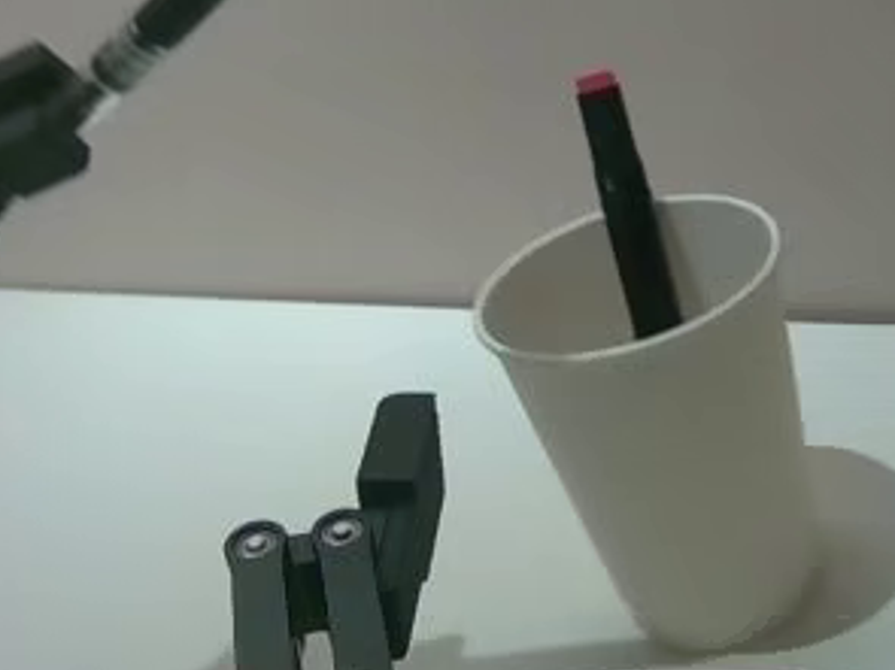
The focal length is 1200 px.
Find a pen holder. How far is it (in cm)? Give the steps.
Pixel: (672, 435)
Edges: (562, 482), (791, 357)
Apparent size = √((791 − 562)² + (482 − 357)²) = 261 px
True size ≈ 7.2 cm
Depth = focal length × true size / apparent size = 1200 × 7.2 / 261 = 33.1 cm
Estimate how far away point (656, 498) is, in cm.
31.8
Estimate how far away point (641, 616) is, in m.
0.352
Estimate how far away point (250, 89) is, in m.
0.613
